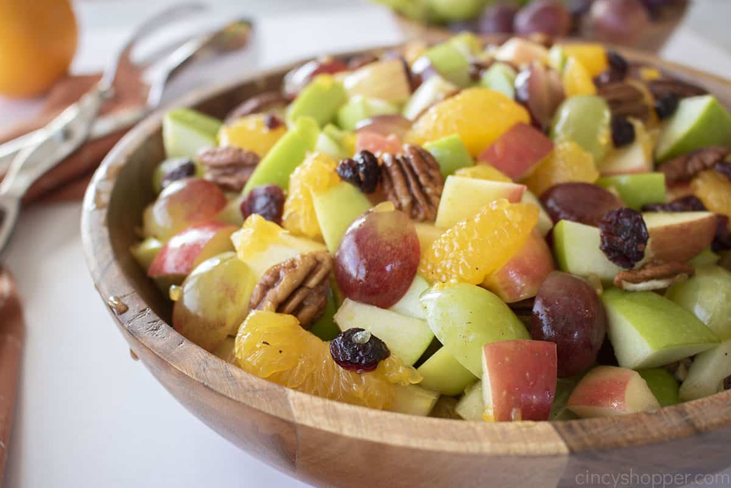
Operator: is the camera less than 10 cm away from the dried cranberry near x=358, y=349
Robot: No
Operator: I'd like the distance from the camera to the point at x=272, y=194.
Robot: 24.9 cm, roughly.
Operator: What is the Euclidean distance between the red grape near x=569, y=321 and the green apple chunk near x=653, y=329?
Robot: Close to 1.9 cm.
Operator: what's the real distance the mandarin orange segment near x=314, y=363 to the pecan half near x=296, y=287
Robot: About 2.1 cm, straight-line.
